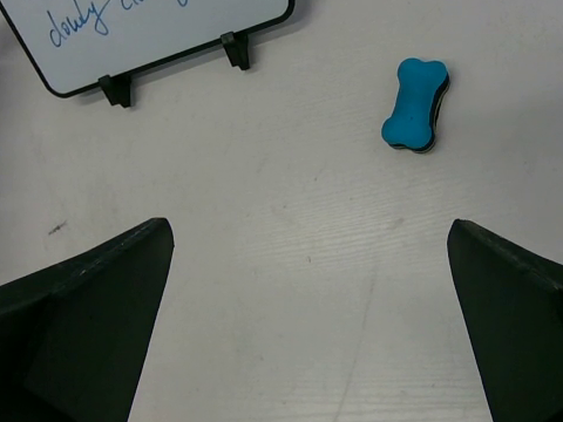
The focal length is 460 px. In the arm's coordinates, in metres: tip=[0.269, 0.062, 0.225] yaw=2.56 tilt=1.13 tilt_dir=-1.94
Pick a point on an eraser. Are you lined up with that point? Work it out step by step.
Eraser: pixel (414, 104)
Spot straight below the gripper: (424, 246)
Error right in the picture: about 0.002 m
Error up in the picture: about 0.106 m
Picture right, in the arm's axes = (cos(yaw), sin(yaw)) = (cos(2.56), sin(2.56)) = (-0.836, 0.549)
Picture up, in the arm's axes = (-sin(yaw), cos(yaw)) = (-0.549, -0.836)
Move = error right * picture right + error up * picture up = 0.002 * (-0.836, 0.549) + 0.106 * (-0.549, -0.836) = (-0.060, -0.088) m
New position = tip + move = (0.269, 0.062) + (-0.060, -0.088) = (0.209, -0.026) m
Length of the move = sqrt((-0.060)^2 + (-0.088)^2) = 0.107 m
Lined up (within 0.02 m)? 0.107 >= 0.02, so no
